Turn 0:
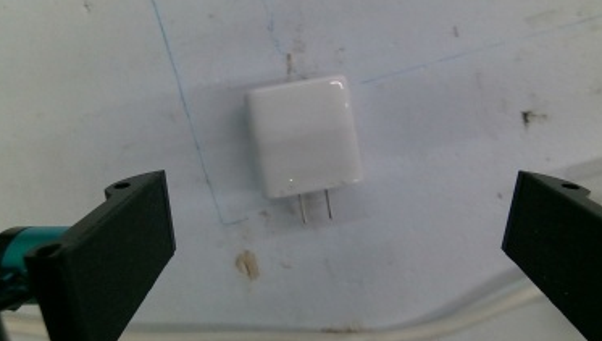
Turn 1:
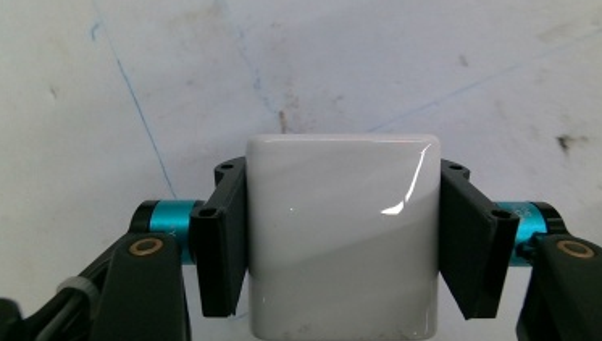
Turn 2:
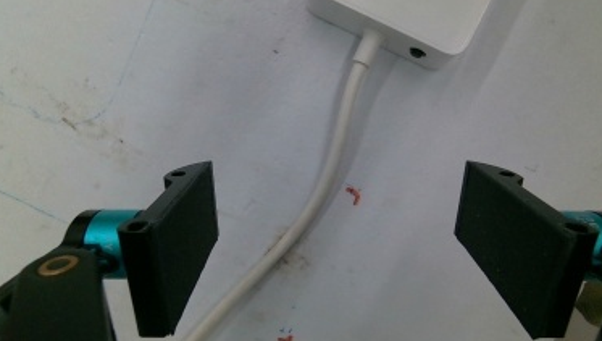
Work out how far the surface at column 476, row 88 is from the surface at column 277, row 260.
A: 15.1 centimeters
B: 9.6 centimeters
A
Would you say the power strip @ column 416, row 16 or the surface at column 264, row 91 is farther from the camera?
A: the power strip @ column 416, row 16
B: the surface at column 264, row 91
B
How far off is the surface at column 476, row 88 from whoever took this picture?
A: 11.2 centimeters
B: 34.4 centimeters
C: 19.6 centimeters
C
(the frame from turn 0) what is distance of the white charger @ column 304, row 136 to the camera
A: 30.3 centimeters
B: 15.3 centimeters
B
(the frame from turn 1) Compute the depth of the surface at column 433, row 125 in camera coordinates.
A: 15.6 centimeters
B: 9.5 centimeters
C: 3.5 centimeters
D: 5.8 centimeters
A
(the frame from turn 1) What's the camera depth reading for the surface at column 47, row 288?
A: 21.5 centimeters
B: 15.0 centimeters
B
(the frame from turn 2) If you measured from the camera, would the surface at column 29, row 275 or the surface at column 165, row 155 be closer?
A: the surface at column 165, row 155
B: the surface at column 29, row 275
B
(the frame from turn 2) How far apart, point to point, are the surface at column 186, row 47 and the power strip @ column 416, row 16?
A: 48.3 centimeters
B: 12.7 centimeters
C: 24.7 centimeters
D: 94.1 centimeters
B
